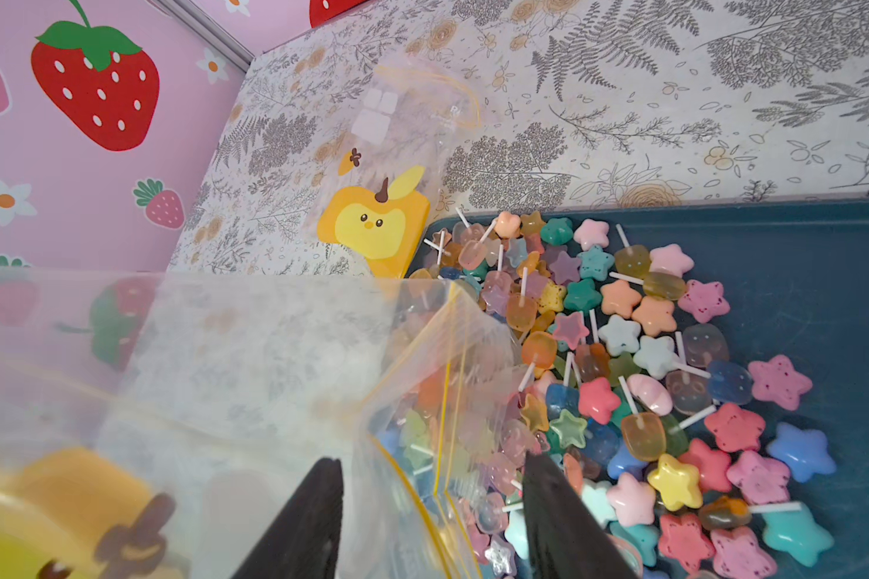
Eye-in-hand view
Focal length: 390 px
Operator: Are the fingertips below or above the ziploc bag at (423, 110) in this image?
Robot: Below.
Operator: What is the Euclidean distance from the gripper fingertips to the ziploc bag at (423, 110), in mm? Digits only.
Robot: 399
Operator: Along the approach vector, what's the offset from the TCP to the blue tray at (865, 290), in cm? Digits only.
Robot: 11
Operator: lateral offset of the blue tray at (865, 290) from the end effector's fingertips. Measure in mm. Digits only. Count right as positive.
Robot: 217
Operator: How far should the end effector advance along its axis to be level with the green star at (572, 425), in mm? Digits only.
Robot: 106
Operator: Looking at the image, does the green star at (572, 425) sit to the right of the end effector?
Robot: Yes.
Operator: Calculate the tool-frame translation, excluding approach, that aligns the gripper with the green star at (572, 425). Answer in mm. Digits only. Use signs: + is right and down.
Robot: (83, 99)
